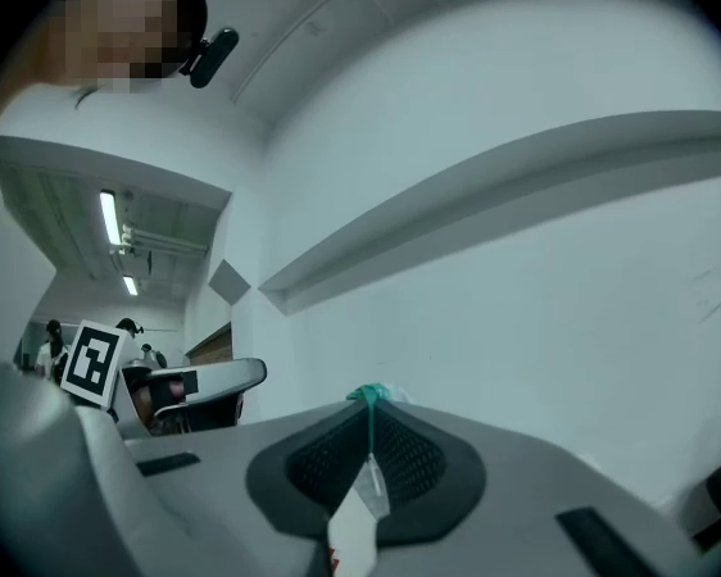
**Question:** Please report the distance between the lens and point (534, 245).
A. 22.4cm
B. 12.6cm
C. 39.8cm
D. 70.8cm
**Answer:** C.

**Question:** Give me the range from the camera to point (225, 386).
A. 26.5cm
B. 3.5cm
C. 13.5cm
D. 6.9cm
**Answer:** C.

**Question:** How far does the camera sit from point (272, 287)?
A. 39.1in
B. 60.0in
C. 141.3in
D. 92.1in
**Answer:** A.

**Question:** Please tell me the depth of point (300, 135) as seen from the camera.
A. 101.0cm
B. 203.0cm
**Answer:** A.

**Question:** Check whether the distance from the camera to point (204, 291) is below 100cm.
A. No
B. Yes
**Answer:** A.

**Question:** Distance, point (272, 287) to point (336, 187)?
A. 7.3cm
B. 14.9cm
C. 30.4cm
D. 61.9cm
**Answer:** D.

